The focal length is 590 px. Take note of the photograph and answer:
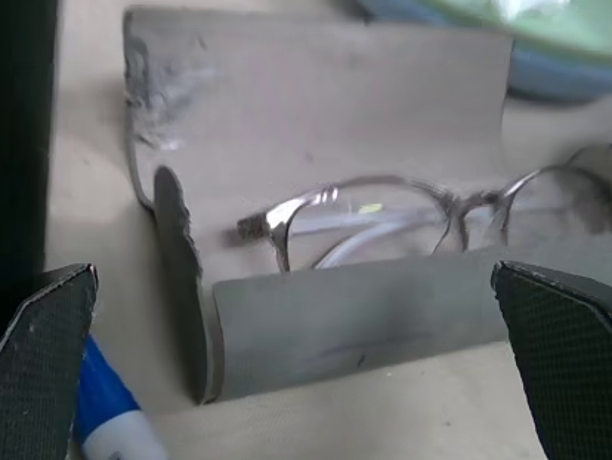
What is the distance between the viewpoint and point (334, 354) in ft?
0.431

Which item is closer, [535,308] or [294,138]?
[535,308]

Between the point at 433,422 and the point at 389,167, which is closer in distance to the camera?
the point at 433,422

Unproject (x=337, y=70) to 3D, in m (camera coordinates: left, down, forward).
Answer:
(-0.010, -0.052, 0.194)

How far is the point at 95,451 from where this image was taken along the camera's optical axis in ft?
0.339

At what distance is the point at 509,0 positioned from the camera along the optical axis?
0.300 meters

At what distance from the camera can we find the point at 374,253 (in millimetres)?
173

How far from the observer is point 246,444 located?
12.3cm

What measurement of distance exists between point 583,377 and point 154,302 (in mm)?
97

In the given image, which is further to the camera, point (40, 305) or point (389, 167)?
point (389, 167)

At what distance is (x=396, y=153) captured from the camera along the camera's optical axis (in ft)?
0.678

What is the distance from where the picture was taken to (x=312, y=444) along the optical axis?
5.04 inches

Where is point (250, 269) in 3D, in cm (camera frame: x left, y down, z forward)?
(1.5, 1.1, 15.7)

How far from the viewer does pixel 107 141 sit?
0.588 feet

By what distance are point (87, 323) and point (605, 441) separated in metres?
0.079

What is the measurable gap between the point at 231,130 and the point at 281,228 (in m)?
0.038
